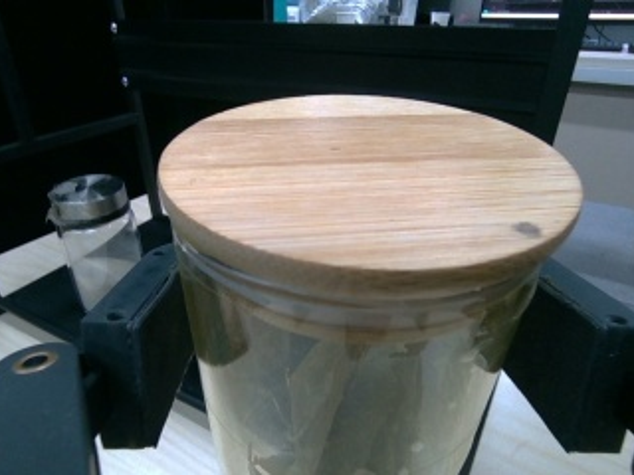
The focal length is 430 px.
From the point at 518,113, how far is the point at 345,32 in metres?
0.136

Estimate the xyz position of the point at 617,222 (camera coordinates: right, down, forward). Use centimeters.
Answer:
(138.3, -6.9, 202.7)

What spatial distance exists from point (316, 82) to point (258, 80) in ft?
0.182

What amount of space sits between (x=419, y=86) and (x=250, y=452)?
29.4 centimetres

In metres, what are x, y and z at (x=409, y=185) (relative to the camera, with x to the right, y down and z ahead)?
(0.014, -0.008, 0.067)

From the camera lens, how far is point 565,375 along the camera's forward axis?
3.00 inches

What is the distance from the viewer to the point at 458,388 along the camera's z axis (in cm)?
6.5

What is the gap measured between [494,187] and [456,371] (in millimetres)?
28

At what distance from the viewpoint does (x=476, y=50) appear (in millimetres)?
287

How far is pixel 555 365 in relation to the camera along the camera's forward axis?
79 mm

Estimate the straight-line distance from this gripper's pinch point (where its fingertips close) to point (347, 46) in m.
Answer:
0.260

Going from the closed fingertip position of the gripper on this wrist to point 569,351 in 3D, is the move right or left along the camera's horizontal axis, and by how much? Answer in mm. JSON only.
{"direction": "right", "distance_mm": 39}

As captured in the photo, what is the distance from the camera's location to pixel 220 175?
67 mm

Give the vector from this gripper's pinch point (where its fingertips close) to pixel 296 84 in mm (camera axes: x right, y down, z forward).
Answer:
(-22, -134, 244)

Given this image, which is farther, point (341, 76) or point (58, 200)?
point (341, 76)

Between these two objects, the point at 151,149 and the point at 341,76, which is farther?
the point at 151,149

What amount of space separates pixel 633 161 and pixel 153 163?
1.369 m

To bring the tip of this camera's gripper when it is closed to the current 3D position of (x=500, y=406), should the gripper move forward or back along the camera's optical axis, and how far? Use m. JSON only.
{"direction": "forward", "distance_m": 0.186}

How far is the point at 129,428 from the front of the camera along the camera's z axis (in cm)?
7.1

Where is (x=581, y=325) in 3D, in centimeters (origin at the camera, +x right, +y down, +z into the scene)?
(4.4, 1.5, 7.3)

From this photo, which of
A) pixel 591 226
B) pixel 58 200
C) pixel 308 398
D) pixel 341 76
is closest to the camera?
pixel 308 398

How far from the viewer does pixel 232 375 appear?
68 mm

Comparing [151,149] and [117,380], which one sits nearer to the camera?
[117,380]

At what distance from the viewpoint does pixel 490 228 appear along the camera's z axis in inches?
2.25

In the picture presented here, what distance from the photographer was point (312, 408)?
0.064 meters

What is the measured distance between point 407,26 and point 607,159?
1.297m

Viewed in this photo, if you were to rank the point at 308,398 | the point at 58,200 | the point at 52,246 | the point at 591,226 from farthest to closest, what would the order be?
the point at 591,226 → the point at 52,246 → the point at 58,200 → the point at 308,398
